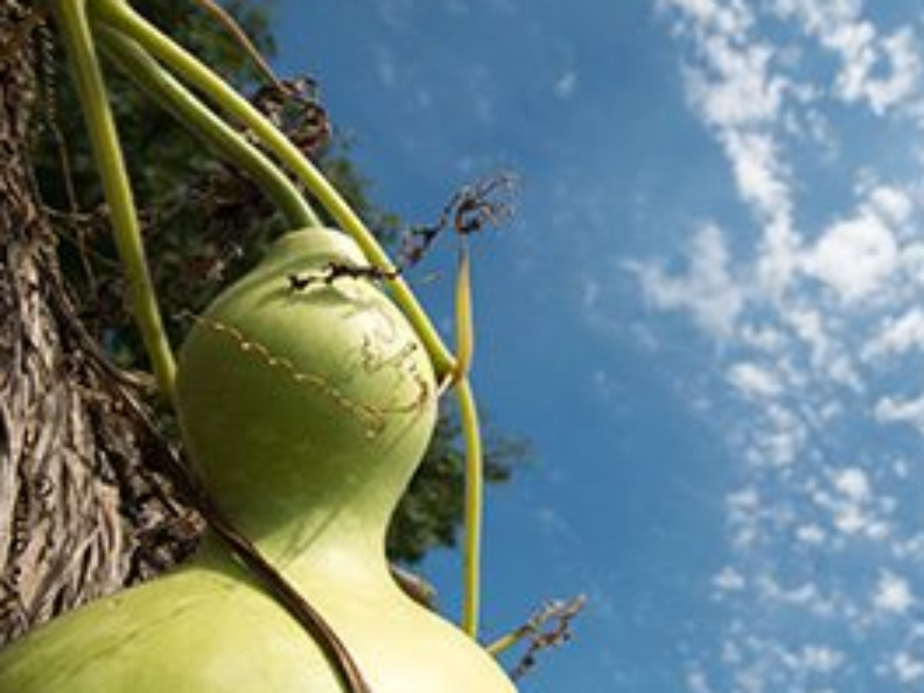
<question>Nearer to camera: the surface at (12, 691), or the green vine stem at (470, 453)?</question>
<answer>The surface at (12, 691)</answer>
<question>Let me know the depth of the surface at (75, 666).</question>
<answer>0.660 meters</answer>
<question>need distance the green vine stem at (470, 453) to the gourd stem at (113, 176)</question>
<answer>0.164 meters</answer>
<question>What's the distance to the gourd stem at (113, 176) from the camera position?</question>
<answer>0.737 meters</answer>
